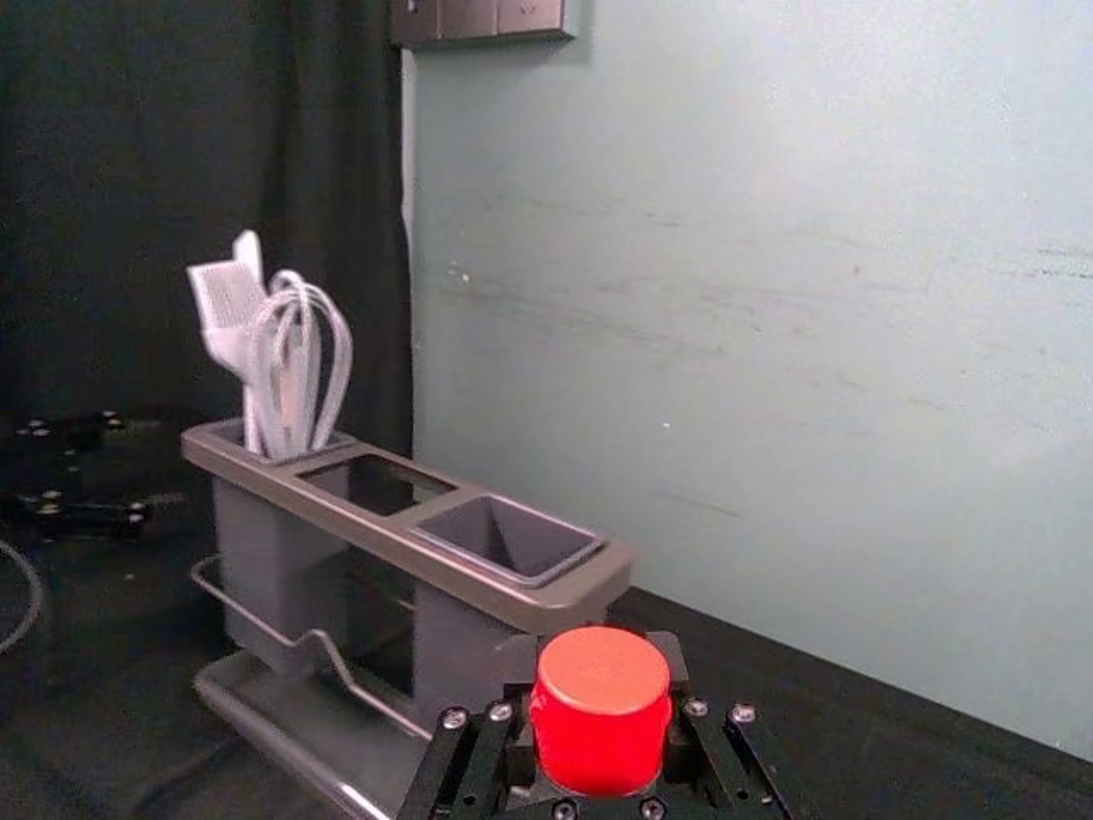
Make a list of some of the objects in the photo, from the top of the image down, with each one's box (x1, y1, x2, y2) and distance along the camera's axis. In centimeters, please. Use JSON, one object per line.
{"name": "black curtain", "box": [0, 0, 412, 453], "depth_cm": 74.7}
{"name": "white spatula", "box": [232, 231, 265, 453], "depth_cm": 34.3}
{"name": "gray utensil holder rack", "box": [183, 419, 632, 728], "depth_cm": 23.4}

